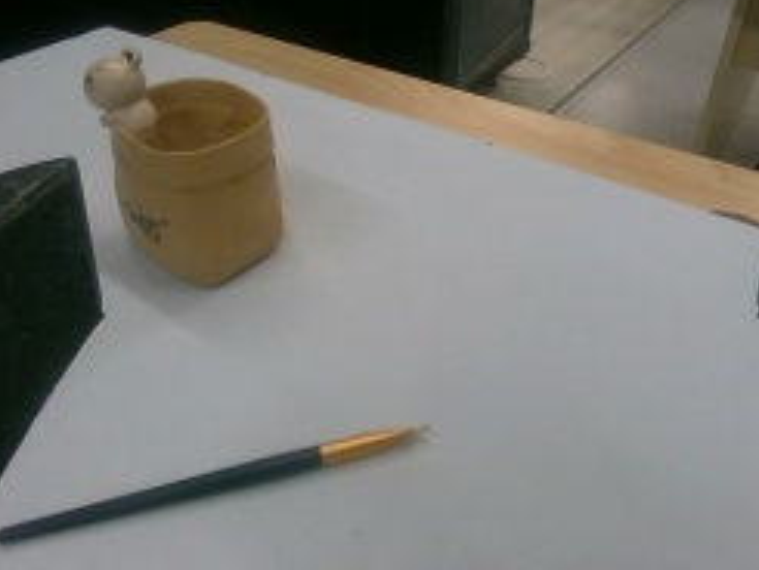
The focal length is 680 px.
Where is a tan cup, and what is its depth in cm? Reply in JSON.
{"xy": [196, 165], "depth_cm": 28.7}
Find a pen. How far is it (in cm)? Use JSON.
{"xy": [305, 460], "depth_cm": 24.2}
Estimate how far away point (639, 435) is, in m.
0.26
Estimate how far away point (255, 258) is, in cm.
33.5
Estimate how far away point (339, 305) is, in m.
0.32
